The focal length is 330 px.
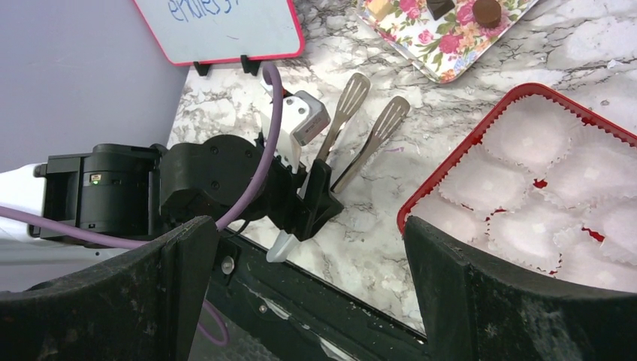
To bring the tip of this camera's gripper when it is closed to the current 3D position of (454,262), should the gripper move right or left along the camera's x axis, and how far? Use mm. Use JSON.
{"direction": "right", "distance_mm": 44}

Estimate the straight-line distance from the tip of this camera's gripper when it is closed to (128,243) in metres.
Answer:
0.172

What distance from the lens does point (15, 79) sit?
1.817 ft

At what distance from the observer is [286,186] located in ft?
1.115

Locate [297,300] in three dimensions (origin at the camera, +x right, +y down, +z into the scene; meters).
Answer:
(-0.033, 0.166, 0.460)

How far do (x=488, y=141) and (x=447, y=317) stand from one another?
0.277 meters

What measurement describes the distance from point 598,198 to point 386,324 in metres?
0.245

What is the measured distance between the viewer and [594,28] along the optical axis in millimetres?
308

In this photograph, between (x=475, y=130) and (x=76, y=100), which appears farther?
(x=76, y=100)

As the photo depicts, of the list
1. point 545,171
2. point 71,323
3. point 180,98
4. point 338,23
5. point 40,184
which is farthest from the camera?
point 180,98

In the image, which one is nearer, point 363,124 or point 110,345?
point 110,345

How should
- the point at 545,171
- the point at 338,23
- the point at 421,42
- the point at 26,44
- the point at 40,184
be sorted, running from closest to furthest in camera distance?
the point at 40,184 < the point at 545,171 < the point at 421,42 < the point at 338,23 < the point at 26,44

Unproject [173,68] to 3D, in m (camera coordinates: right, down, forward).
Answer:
(-0.341, -0.267, 0.754)

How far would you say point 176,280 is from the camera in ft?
0.356

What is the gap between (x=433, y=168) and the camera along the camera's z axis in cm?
37.8

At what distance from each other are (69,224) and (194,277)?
188 mm

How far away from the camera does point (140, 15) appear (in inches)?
26.57

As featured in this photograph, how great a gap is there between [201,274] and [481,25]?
15.52 inches

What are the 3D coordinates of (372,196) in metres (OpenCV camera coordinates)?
(0.067, 0.018, 0.417)

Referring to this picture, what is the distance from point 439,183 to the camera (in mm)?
343

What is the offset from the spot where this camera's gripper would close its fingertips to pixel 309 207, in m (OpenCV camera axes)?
(-0.006, 0.008, 0.210)

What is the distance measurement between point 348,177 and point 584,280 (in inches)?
10.45

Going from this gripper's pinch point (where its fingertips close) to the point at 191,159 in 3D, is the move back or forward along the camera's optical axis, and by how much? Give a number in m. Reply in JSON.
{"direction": "forward", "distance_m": 0.079}

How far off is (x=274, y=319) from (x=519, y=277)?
449 mm

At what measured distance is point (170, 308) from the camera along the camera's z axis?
0.343 ft

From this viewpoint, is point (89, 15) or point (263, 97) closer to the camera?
point (263, 97)

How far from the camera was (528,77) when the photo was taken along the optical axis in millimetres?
334
